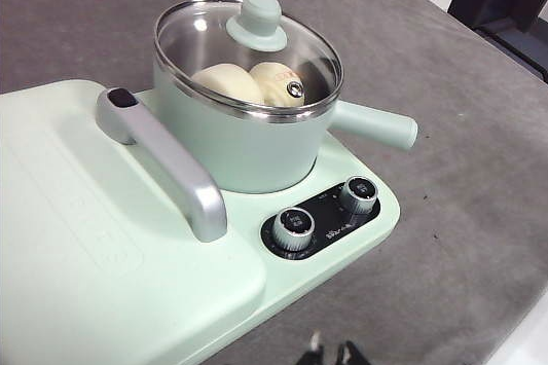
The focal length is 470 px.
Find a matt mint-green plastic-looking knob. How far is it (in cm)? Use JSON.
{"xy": [255, 29], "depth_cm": 36.1}
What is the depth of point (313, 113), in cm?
36.7
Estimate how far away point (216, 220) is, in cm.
31.5
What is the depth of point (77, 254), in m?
0.30
